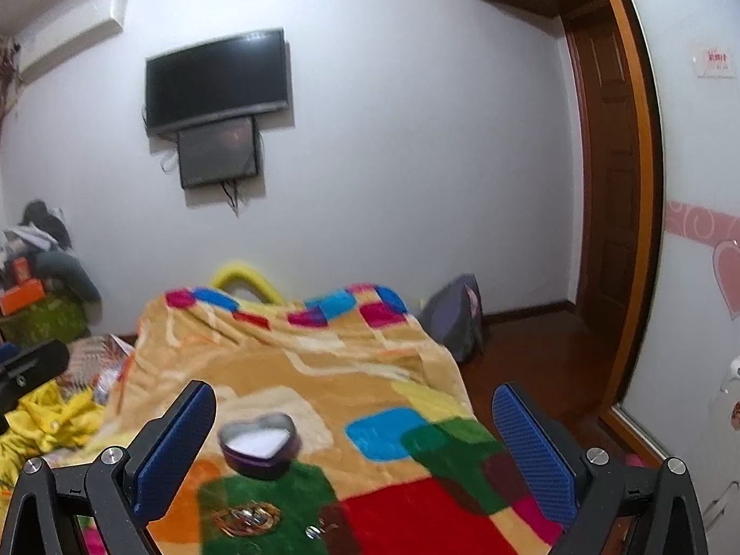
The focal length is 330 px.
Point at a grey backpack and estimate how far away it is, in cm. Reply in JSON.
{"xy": [456, 314], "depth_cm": 151.5}
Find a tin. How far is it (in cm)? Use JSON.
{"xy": [259, 445], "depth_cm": 36.6}
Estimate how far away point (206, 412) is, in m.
0.102
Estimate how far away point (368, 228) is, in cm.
162.7
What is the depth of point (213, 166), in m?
1.360
